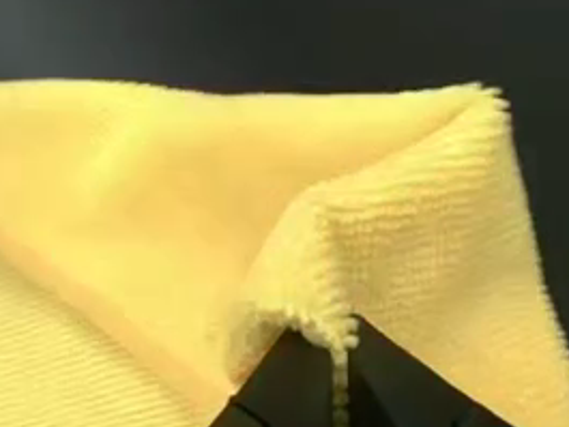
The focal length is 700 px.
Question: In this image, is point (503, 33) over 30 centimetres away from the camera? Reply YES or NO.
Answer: NO

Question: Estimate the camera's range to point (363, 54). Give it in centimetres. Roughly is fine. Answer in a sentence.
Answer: The camera is separated from point (363, 54) by 19 centimetres.

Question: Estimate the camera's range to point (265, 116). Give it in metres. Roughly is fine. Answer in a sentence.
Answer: Relative to the camera, point (265, 116) sits at a depth of 0.16 metres.

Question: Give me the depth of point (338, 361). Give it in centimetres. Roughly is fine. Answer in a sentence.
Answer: Seen from the camera, point (338, 361) lies at a depth of 9 centimetres.

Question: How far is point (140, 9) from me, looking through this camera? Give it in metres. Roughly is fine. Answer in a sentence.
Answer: Point (140, 9) appears at a camera distance of 0.21 metres.

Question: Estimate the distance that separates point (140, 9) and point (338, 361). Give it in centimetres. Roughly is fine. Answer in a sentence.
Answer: From point (140, 9) to point (338, 361) it is 15 centimetres.

